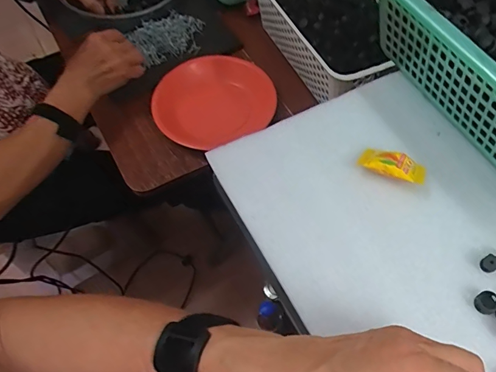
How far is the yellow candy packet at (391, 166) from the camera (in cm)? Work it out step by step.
Opposite edges: (359, 156), (426, 172)
True span ≈ 6.1 cm
Apparent span = √((426 - 359)² + (172 - 156)²) = 69 px
Focal length ≈ 410 px
Distance = focal length · true span / apparent span = 410 · 6.1 / 69 = 36.2 cm
